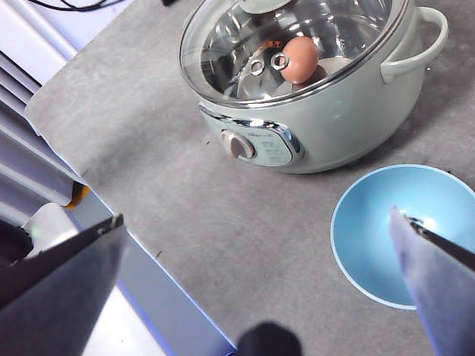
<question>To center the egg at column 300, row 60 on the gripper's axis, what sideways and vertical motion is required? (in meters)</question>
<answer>right by 0.042, then up by 0.013</answer>
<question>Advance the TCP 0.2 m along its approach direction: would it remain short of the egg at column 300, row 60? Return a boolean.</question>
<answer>true</answer>
